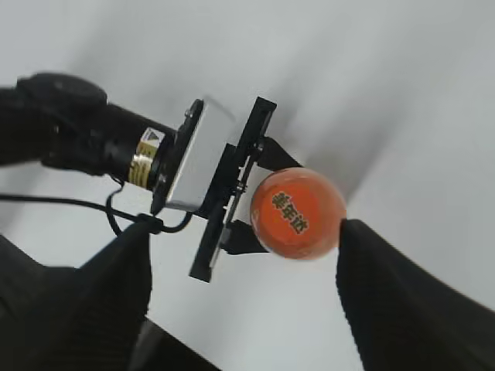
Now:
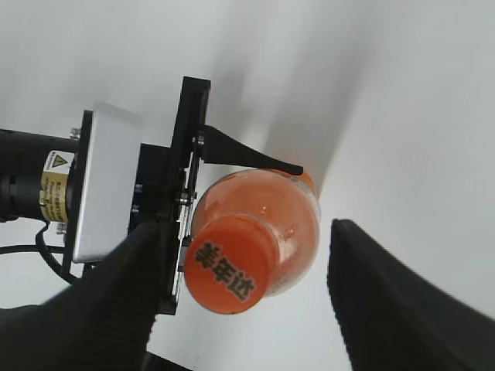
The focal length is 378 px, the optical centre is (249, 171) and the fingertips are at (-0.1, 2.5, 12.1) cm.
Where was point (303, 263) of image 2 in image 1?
[322, 248]
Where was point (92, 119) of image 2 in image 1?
[203, 106]
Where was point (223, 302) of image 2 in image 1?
[284, 233]
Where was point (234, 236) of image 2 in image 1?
[301, 190]
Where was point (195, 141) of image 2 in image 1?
[255, 147]
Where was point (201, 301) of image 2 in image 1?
[270, 229]
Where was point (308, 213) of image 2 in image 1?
[340, 207]
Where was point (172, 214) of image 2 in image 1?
[225, 198]
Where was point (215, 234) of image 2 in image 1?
[288, 187]
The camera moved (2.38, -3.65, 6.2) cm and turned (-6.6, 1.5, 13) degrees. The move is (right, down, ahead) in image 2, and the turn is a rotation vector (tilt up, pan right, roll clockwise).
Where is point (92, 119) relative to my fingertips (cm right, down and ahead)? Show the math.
Same point in image 1: (203, 106)
Lens distortion: small
Without the rotation = (203, 106) rotated by (6.6, -1.5, -13) degrees = (173, 74)
Parallax in x = 173 - 92 = 81 px
Pixels from centre = 173 - 249 = -76 px
Depth = (focal length * move right - pixels from centre * move ahead) / parallax = (378 * 2.38 - (-76) * 6.2) / 81 = (899.64 - (-471.2)) / 81 = 1370.84 / 81 = 16.9 cm
Right of the camera = (x - centre x) * depth / focal length = (92 - 249) * 16.9 / 378 = -7.0 cm
Down from the camera = (y - centre y) * depth / focal length = (119 - 171) * 16.9 / 378 = -2.3 cm
From the fingertips = (right, down, depth) - fingertips = (-7.0, -2.3, 16.9) - (-0.1, 2.5, 12.1) = (-6.9, -4.8, 4.8) cm
Would closing now pinch that exact spot? no
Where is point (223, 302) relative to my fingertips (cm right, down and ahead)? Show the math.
Same point in image 1: (284, 233)
Lens distortion: small
Without the rotation = (284, 233) rotated by (6.6, -1.5, -13) degrees = (282, 181)
Parallax in y = 181 - 302 = -121 px
Pixels from centre = 181 - 171 = 10 px
Depth = (focal length * move down - pixels from centre * move ahead) / parallax = (378 * (-3.65) - 10 * 6.2) / (-121) = (-1379.7 - 62) / (-121) = -1441.7 / (-121) = 11.9 cm
Right of the camera = (x - centre x) * depth / focal length = (223 - 249) * 11.9 / 378 = -0.8 cm
Down from the camera = (y - centre y) * depth / focal length = (302 - 171) * 11.9 / 378 = 4.1 cm
From the fingertips = (right, down, depth) - fingertips = (-0.8, 4.1, 11.9) - (-0.1, 2.5, 12.1) = (-0.7, 1.6, -0.2) cm
Would closing now pinch that exact spot? maybe
